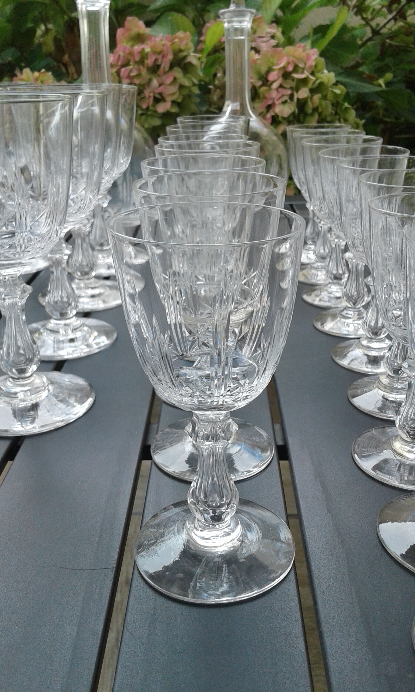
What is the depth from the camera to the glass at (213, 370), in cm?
22.4
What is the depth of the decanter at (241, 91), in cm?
76.3
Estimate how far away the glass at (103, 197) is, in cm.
58.1
